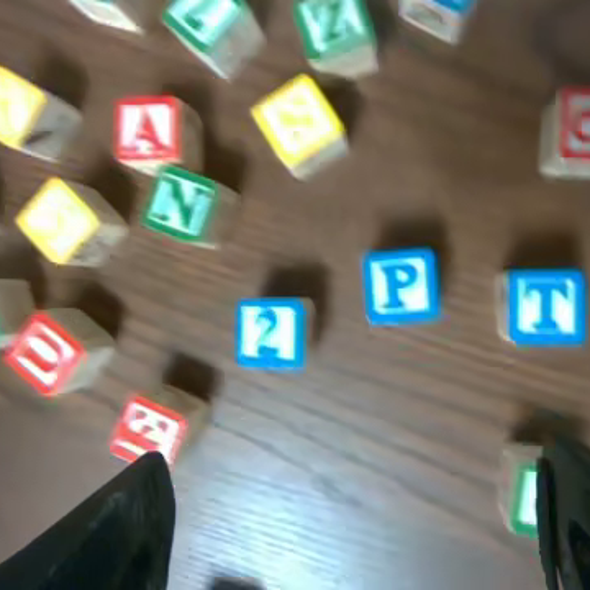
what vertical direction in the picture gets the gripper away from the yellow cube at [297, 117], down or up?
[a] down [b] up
a

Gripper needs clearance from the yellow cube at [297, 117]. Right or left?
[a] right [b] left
a

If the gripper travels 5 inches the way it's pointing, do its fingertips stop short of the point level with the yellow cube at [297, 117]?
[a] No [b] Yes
b

